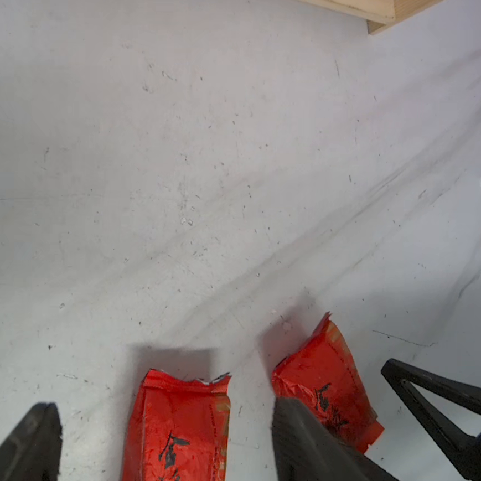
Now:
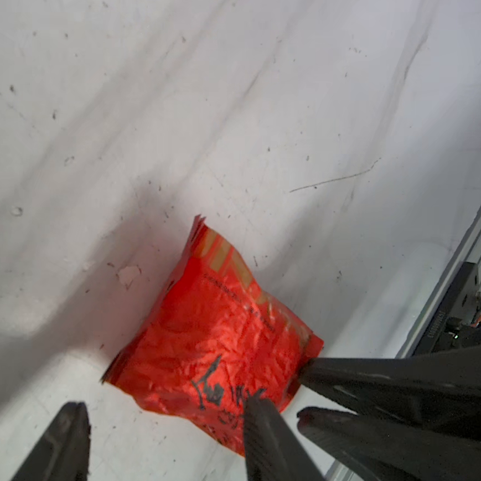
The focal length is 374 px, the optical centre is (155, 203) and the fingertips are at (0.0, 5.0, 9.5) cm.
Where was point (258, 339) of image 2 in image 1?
[349, 387]
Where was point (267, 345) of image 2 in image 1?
[353, 395]
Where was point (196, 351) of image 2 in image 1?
[317, 371]
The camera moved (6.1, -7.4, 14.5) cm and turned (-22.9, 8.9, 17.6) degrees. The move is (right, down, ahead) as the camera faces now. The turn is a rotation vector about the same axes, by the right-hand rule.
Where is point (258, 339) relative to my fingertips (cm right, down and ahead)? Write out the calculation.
In image 1: (349, 387)
Lens distortion: small
Without the rotation = (349, 387) rotated by (22.9, -8.9, -17.6) degrees = (288, 172)
Parallax in y = 172 − 339 = -167 px
Pixels from centre = 172 − 203 = -31 px
Depth = (focal length × move down − pixels from centre × move ahead) ÷ parallax = (374 × (-7.4) − (-31) × 14.5) ÷ (-167) = (-2767.6 − (-449.5)) ÷ (-167) = -2318.1 ÷ (-167) = 13.9 cm
Right of the camera ≈ 3.8 cm
Down from the camera ≈ 4.7 cm
Offset = (right, down, depth) − fingertips = (3.8, 4.7, 13.9) − (0.0, 5.0, 9.5) = (3.8, -0.3, 4.4) cm
Would the fingertips close on that exact spot? no
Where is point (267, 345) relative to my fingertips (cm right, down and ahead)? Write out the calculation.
In image 1: (353, 395)
Lens distortion: small
Without the rotation = (353, 395) rotated by (22.9, -8.9, -17.6) degrees = (292, 177)
Parallax in y = 177 − 345 = -168 px
Pixels from centre = 177 − 203 = -26 px
Depth = (focal length × move down − pixels from centre × move ahead) ÷ parallax = (374 × (-7.4) − (-26) × 14.5) ÷ (-168) = (-2767.6 − (-377)) ÷ (-168) = -2390.6 ÷ (-168) = 14.2 cm
Right of the camera ≈ 4.3 cm
Down from the camera ≈ 5.0 cm
Offset = (right, down, depth) − fingertips = (4.3, 5.0, 14.2) − (0.0, 5.0, 9.5) = (4.3, 0.0, 4.7) cm
Would the fingertips close on that exact spot? no
